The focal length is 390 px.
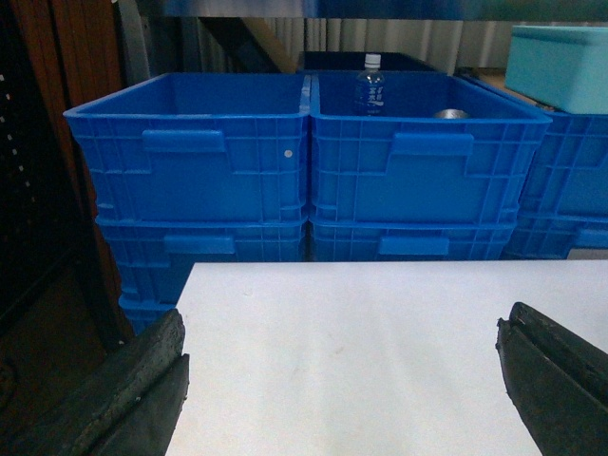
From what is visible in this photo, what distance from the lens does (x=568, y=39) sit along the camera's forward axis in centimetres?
51.2

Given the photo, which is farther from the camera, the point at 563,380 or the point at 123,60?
the point at 123,60

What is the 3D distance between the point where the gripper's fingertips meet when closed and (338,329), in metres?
0.366

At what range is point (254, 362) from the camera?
0.410 meters

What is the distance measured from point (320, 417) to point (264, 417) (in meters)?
0.052

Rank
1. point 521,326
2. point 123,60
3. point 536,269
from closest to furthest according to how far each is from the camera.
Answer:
point 521,326 < point 536,269 < point 123,60

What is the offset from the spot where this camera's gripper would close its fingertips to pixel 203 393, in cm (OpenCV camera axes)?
(-11.6, 13.1, 27.5)

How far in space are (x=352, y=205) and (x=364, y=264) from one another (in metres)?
0.089

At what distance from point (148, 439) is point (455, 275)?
0.521 meters

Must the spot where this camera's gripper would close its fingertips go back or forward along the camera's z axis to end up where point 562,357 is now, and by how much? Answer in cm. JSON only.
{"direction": "back", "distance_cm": 2.0}

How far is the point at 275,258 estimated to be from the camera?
1.943 feet

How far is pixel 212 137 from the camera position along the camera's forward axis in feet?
1.577

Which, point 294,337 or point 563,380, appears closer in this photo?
point 563,380

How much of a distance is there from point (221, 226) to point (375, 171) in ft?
0.762

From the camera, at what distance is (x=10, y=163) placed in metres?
0.778

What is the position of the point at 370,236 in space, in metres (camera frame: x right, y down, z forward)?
(0.087, -0.002, 0.578)

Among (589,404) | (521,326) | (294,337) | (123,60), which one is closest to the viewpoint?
(589,404)

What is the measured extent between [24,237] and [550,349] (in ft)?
3.268

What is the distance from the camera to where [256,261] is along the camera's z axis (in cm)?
59.3

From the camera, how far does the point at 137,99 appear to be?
653 millimetres

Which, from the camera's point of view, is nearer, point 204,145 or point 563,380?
point 563,380

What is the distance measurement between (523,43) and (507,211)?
297 mm

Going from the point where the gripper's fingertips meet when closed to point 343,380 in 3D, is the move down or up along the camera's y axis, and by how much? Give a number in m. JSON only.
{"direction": "down", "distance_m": 0.123}

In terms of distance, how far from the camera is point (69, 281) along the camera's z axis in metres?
1.014

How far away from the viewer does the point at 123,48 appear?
0.777 metres

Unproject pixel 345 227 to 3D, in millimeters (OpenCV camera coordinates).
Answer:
(48, -14, 572)

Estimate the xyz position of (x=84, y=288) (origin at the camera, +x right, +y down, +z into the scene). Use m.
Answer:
(-0.641, 0.143, 1.070)
